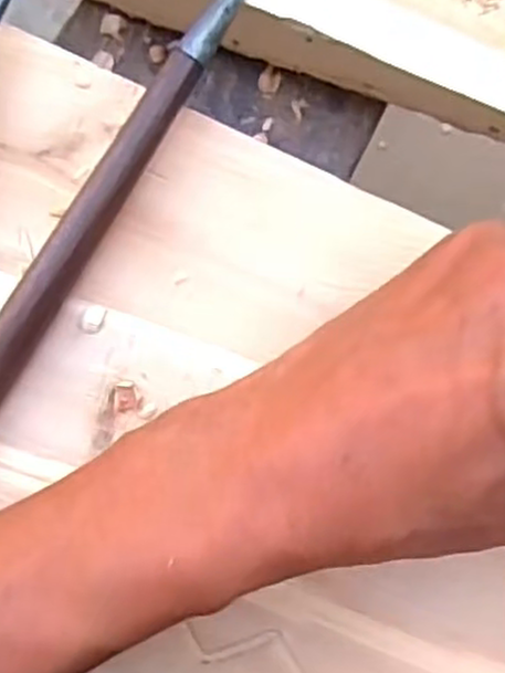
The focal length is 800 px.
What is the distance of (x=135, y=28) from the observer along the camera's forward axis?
1.176 ft

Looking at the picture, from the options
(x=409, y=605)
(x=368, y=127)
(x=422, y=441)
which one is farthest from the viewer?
(x=368, y=127)

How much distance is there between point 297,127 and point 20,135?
0.383 ft

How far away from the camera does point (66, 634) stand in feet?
0.682

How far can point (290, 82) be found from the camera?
351mm

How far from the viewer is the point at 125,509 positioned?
21.6 centimetres

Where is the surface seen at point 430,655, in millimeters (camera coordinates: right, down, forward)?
(62, 111, 270)

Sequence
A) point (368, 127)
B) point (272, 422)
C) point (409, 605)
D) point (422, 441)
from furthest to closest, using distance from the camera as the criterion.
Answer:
point (368, 127) > point (409, 605) > point (272, 422) > point (422, 441)

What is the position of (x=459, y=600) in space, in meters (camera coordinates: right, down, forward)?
(0.072, 0.092, 0.272)

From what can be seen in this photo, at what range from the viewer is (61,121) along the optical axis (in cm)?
29.5

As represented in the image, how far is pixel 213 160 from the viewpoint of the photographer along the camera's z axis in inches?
11.37

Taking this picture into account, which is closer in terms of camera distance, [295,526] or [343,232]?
[295,526]

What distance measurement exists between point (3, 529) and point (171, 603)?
2.36 inches

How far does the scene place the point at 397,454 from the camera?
0.635 feet

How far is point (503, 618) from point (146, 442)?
141 millimetres

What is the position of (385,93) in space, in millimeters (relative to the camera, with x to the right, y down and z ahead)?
(50, -91, 315)

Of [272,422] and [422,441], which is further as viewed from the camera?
[272,422]

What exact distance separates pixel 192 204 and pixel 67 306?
5.7cm

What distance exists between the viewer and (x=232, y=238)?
28.7 centimetres

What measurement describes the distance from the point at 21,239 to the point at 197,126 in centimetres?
7.4

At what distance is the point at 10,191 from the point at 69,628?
0.528ft

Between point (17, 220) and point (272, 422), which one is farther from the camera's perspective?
point (17, 220)

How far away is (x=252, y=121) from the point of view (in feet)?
1.152
